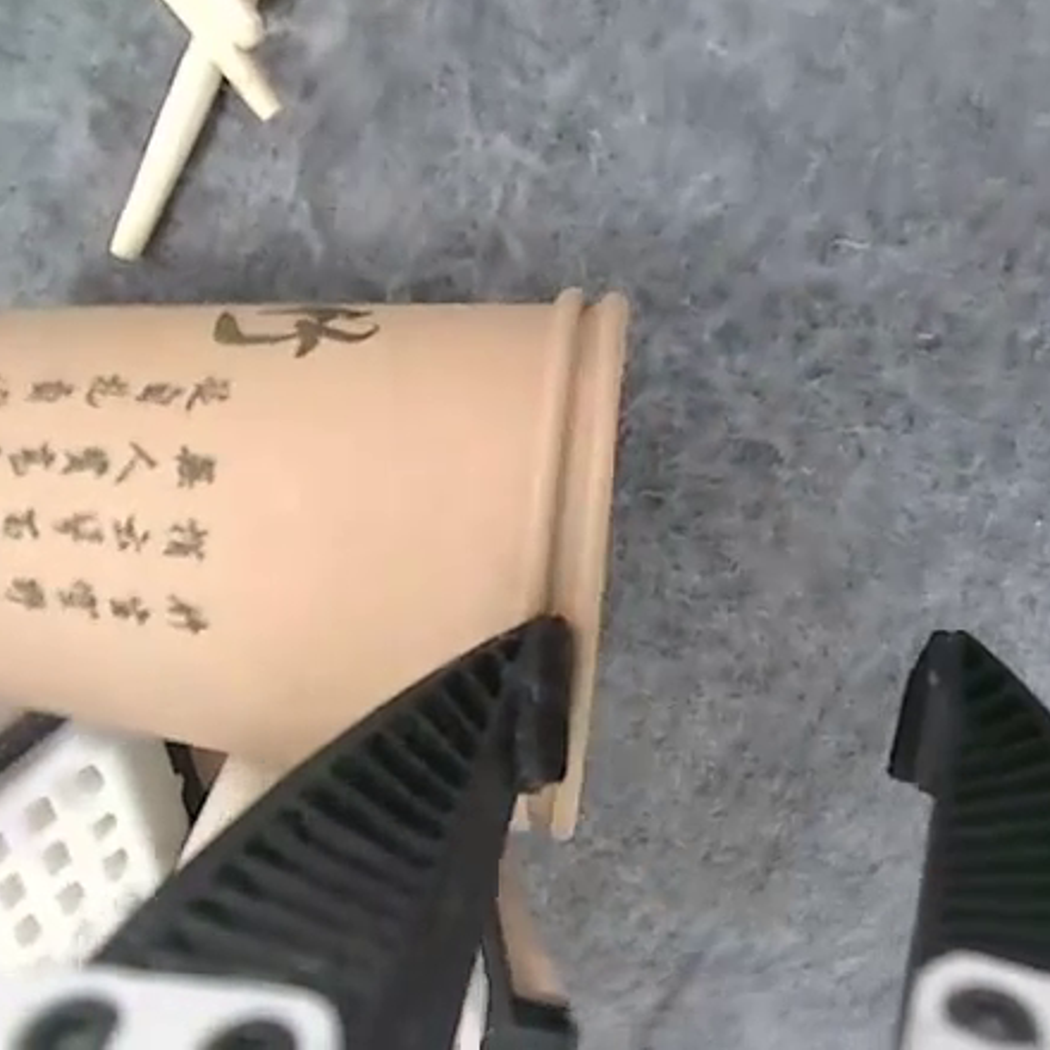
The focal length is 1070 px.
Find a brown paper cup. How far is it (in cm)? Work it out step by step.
Location: (208, 526)
Edge pixels: (204, 745), (243, 307)
Apparent span = √((243 - 204)² + (745 - 307)²) = 440 px
Real span ≈ 6.1 cm
Distance = focal length · real span / apparent span = 1070 · 6.1 / 440 = 14.8 cm
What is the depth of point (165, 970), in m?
0.078
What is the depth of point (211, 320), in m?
0.148
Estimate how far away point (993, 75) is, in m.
0.168
